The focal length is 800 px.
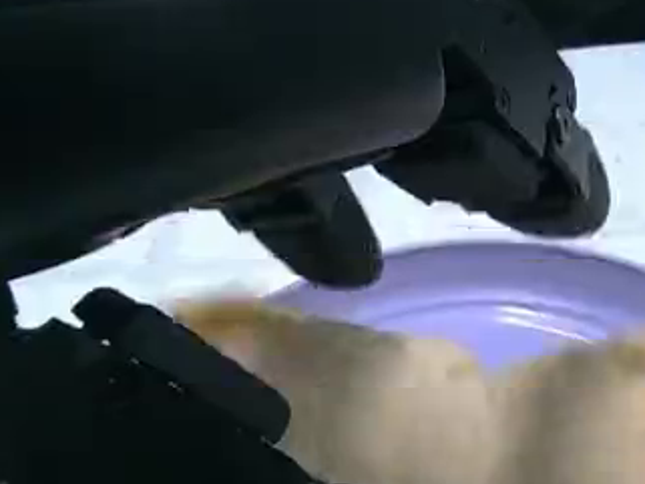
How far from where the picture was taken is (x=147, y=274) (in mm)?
371

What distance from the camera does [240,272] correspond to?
14.15 inches

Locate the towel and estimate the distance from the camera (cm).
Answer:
[547,474], 17.9 cm

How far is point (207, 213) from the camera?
40.8cm

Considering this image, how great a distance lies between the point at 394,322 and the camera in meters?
0.295

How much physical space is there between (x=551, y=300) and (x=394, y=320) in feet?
0.194

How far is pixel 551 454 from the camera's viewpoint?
180 mm

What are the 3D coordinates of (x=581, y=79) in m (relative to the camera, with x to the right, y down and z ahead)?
(0.157, -0.100, 0.475)

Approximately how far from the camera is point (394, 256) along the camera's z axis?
0.302m

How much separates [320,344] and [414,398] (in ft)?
0.094

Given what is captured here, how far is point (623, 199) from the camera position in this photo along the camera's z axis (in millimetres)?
356

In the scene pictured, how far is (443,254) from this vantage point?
301 millimetres

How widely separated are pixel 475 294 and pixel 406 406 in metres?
0.112

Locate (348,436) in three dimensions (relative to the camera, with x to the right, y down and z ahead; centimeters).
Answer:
(0.6, 4.8, 19.3)
